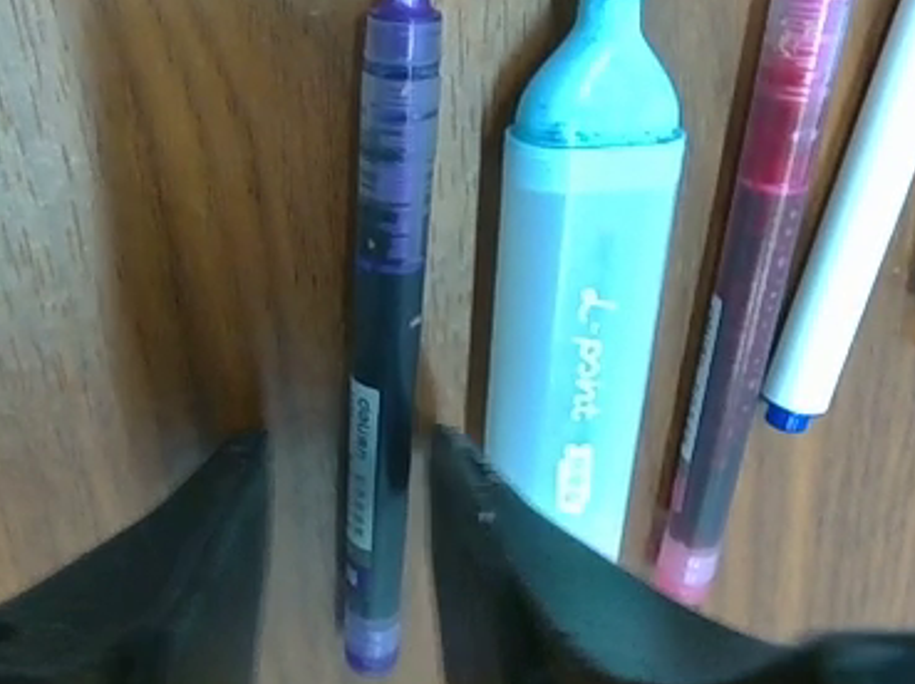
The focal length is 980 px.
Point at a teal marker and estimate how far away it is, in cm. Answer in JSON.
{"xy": [593, 159], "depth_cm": 12.2}
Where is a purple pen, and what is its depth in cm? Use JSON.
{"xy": [400, 85], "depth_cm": 12.0}
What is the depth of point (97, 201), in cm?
12.9
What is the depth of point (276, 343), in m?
0.143
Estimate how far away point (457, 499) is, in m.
0.115
